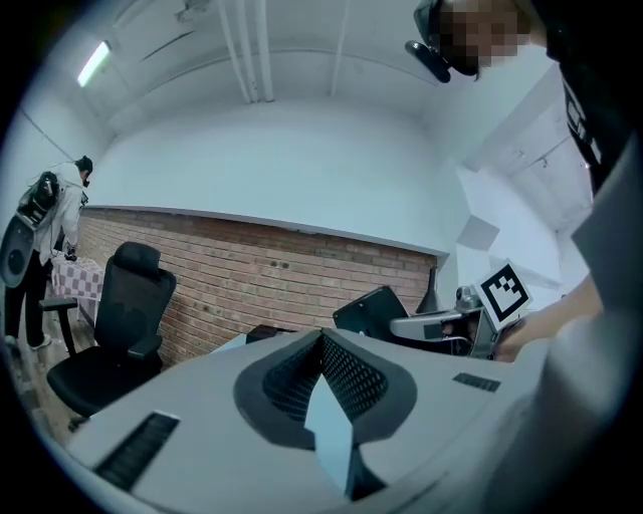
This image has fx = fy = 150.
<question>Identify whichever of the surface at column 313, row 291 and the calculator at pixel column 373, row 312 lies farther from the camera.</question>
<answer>The surface at column 313, row 291.</answer>
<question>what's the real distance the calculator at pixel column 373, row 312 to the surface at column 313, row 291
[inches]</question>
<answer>~25.7 inches.</answer>
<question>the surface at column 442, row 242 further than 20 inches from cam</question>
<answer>Yep.</answer>
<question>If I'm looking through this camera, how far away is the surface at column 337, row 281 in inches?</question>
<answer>~34.7 inches.</answer>
